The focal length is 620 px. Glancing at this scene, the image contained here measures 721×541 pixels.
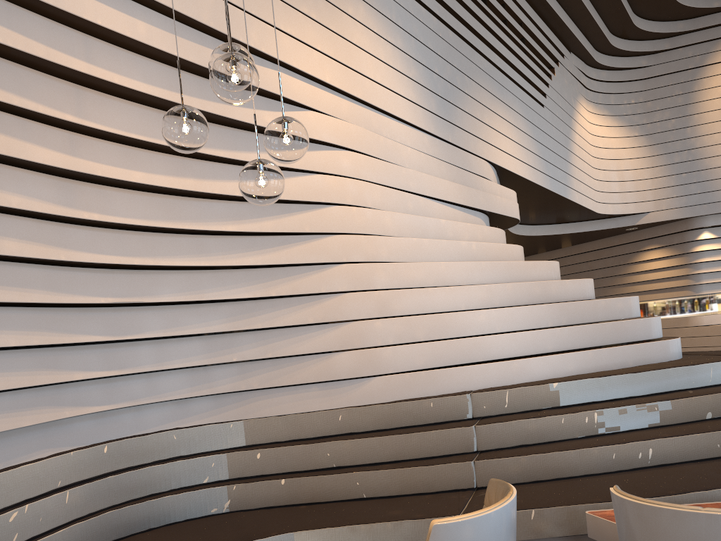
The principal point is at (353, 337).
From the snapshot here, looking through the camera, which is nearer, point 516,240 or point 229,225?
point 229,225

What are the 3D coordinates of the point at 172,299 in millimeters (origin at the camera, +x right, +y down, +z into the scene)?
(-967, -203, 3327)

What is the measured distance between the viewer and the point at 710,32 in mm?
9719

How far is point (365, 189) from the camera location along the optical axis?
402 centimetres

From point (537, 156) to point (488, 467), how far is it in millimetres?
4858

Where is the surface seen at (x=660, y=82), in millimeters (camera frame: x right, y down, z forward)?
(4986, -4132, 10066)

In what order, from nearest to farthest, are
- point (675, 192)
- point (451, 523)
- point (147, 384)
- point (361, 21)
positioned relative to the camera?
point (451, 523), point (147, 384), point (361, 21), point (675, 192)

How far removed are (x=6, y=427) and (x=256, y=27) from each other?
2.32m

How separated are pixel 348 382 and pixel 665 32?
916 cm

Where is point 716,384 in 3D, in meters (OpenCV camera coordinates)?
(2.55, 0.33, 4.36)

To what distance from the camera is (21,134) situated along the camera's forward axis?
2.44 meters

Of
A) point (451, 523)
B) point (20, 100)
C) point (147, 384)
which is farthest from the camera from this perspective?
point (147, 384)

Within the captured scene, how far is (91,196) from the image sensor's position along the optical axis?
281cm

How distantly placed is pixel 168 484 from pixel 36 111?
2.08m

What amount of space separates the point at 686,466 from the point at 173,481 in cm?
301

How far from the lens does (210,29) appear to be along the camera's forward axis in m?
3.01

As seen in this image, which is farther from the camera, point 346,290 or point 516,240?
point 516,240

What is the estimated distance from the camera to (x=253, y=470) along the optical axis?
3728mm

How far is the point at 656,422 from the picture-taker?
13.1 feet

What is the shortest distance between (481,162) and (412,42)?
1407 mm

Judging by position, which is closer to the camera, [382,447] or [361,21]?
[382,447]

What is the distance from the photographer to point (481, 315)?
427 centimetres

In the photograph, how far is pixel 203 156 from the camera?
3.23 meters
